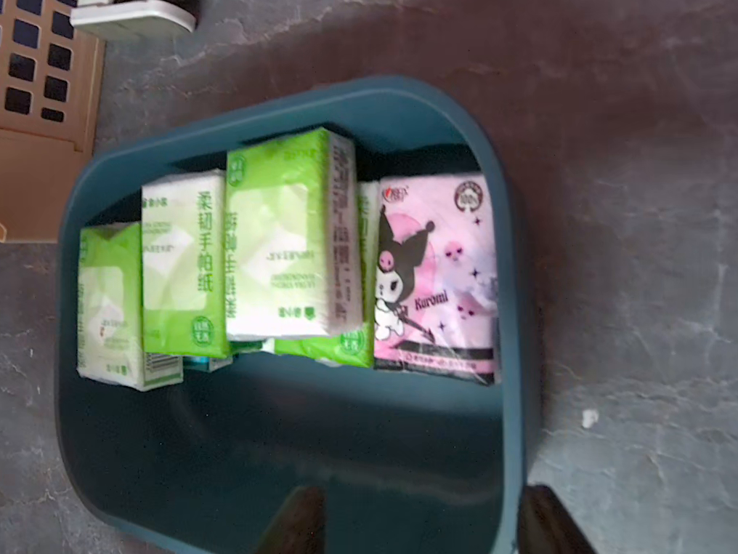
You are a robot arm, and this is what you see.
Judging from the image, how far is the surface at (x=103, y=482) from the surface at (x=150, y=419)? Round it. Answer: 4 cm.
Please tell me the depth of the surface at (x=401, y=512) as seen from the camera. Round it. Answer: 22 cm.
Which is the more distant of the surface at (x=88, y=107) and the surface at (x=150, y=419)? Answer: The surface at (x=88, y=107).
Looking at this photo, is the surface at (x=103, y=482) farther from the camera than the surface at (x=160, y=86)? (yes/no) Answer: No.
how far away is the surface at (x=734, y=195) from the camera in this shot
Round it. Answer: 15 cm.
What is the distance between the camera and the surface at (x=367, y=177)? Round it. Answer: 23 cm.
